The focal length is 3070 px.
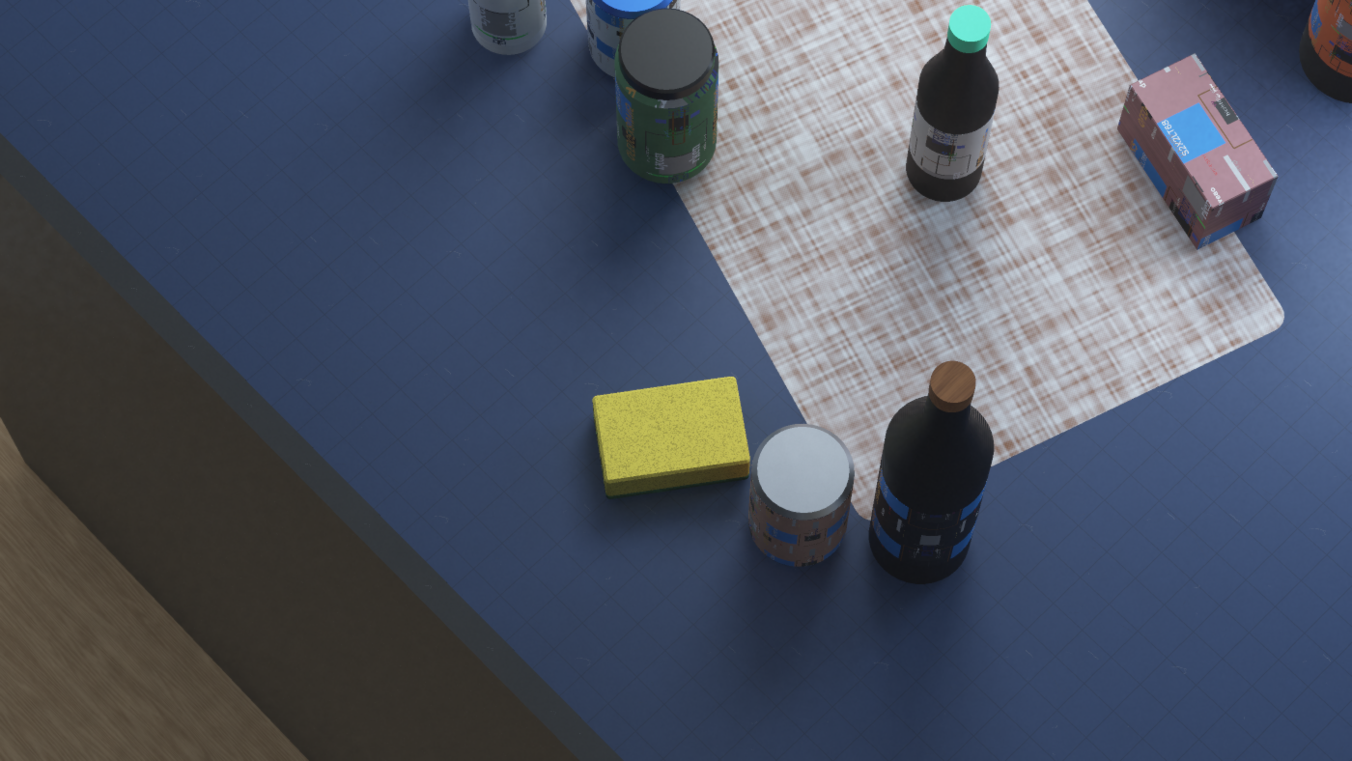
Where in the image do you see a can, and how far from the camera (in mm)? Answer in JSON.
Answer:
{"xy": [800, 494], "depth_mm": 2189}

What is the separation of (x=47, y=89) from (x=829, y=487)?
725 millimetres

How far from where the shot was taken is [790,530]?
220.9 centimetres

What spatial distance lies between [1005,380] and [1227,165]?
0.769 feet

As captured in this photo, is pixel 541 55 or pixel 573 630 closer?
pixel 573 630

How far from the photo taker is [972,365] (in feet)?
7.698

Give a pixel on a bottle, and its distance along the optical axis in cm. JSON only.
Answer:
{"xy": [954, 111], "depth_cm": 226.6}

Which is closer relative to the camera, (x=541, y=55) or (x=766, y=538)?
(x=766, y=538)

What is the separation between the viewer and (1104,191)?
2.403m

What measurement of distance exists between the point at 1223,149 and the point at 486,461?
23.94 inches

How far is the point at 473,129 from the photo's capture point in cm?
242.4

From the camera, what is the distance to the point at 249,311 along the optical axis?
236.3 centimetres

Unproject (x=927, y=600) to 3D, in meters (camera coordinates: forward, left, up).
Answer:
(2.274, -0.187, -0.163)

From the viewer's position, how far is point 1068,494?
7.566 ft

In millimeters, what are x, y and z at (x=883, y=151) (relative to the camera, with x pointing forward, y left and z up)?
(2417, -163, 181)

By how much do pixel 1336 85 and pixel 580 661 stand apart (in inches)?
29.65

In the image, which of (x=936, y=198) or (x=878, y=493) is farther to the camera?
(x=936, y=198)

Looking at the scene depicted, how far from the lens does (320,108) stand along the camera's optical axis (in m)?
2.431

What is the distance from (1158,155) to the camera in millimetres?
2367
